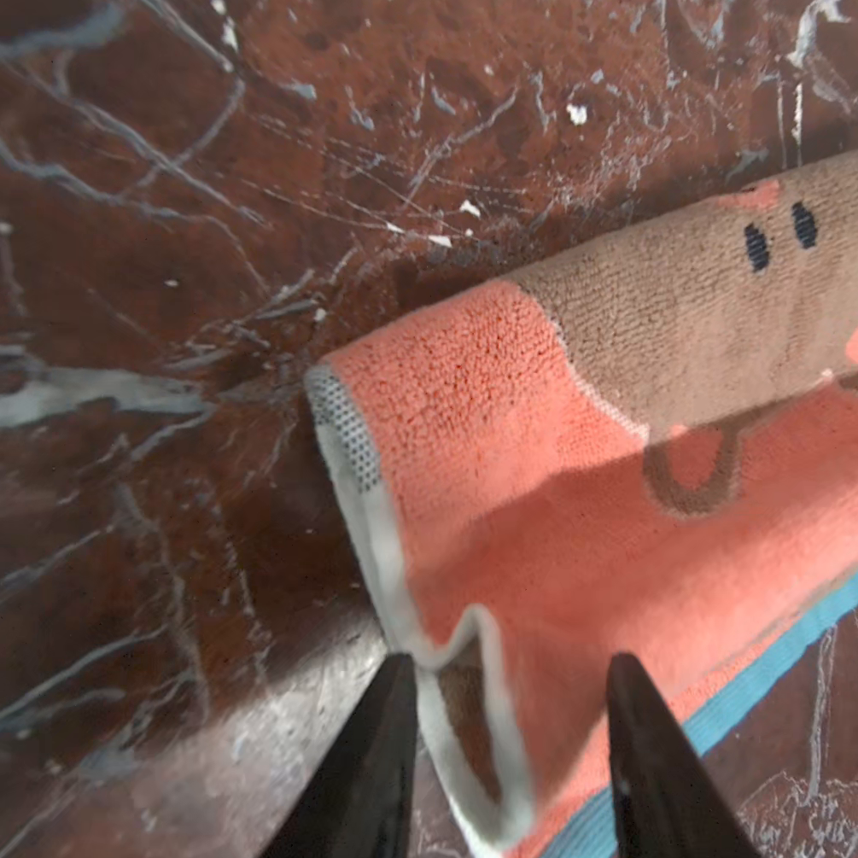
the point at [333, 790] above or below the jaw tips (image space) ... below
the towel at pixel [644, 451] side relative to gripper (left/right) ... right
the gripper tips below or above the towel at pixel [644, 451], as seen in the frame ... below
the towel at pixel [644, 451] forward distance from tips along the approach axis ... 6.4 cm
